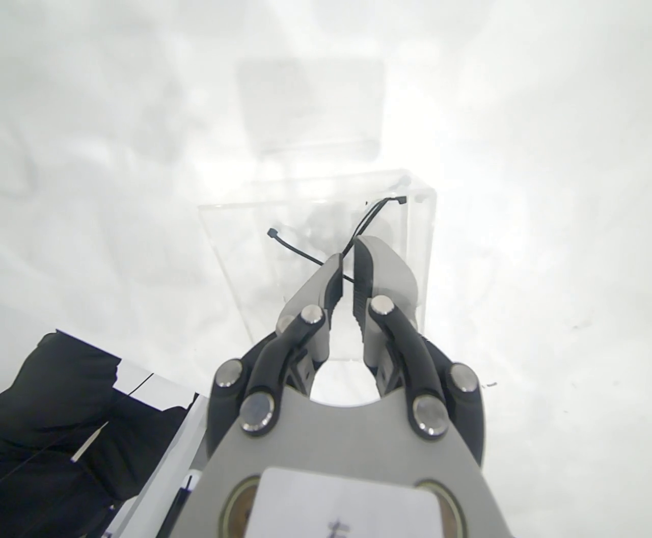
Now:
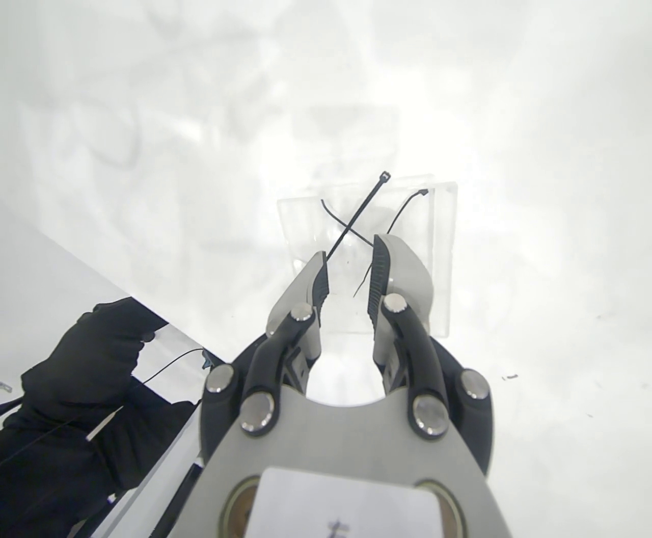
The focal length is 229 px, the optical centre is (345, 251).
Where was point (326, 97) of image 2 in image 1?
[259, 104]
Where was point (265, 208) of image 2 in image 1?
[208, 237]
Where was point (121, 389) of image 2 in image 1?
[102, 405]
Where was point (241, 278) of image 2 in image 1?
[195, 312]
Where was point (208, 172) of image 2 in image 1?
[128, 199]
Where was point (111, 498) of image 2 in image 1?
[111, 508]
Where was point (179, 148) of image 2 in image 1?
[85, 173]
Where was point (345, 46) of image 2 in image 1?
[273, 39]
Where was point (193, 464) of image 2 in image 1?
[179, 488]
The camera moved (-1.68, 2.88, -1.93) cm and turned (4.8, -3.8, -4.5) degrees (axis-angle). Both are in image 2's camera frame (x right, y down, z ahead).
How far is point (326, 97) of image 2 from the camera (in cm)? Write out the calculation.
Same point in image 1: (259, 104)
Lens distortion: small
With the camera's turn undone = (259, 104) rotated by (-4.8, 3.8, 4.5) degrees = (290, 127)
Disparity in x = 290 - 326 = -36 px
Pixels from centre = 290 - 345 = -55 px
Depth = (focal length * move right - pixels from centre * move ahead) / disparity = (229 * (-1.68) - (-55) * (-1.93)) / (-36) = (-384.72 - 106.15) / (-36) = -490.87 / (-36) = 13.6 cm
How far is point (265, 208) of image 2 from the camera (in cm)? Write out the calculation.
Same point in image 1: (208, 237)
Lens distortion: small
With the camera's turn undone = (208, 237) rotated by (-4.8, 3.8, 4.5) degrees = (229, 247)
Disparity in y = 247 - 208 = 39 px
Pixels from centre = 247 - 251 = -4 px
Depth = (focal length * move down - pixels from centre * move ahead) / disparity = (229 * 2.88 - (-4) * (-1.93)) / 39 = (659.52 - 7.72) / 39 = 651.8 / 39 = 16.7 cm
